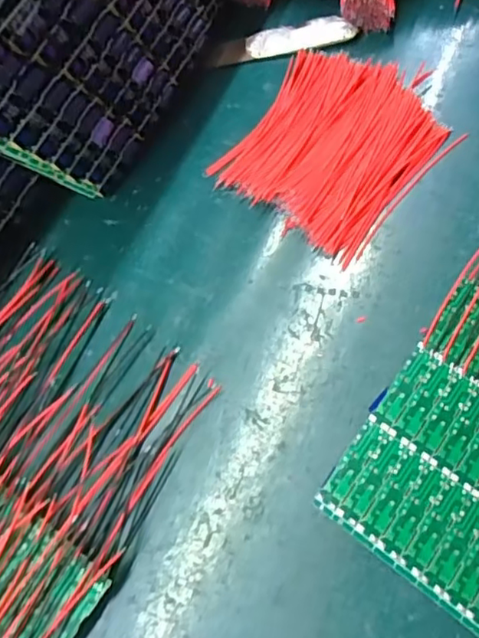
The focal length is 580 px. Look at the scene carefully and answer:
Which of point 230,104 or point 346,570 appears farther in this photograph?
point 230,104

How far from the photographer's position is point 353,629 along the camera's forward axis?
0.258 meters

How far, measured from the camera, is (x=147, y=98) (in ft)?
1.070

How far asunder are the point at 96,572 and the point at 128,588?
0.017 metres

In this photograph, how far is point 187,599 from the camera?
0.280m

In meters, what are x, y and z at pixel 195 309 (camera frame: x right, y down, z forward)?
(-0.019, -0.007, 0.311)

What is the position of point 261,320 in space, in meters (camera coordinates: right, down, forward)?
(0.015, -0.001, 0.301)

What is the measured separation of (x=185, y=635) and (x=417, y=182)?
0.782 ft

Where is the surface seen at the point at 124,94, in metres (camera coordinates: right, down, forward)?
(-0.057, -0.121, 0.312)

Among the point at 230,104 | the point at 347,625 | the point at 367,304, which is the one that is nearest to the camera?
the point at 347,625

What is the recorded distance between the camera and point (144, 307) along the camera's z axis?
1.047 ft

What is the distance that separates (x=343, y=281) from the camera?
294 millimetres

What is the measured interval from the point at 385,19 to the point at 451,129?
8.0 cm

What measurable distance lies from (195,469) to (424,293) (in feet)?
0.455

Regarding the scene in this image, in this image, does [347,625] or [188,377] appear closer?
[347,625]

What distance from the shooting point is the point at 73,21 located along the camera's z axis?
266mm

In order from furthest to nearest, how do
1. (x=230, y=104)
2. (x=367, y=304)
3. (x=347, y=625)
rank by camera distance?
(x=230, y=104) → (x=367, y=304) → (x=347, y=625)

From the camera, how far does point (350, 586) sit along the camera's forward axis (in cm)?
26.1

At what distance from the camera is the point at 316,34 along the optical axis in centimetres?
32.7

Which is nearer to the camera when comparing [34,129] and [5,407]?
[34,129]

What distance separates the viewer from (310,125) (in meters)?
0.311

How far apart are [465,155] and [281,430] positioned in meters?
0.173

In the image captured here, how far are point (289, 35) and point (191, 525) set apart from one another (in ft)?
0.887
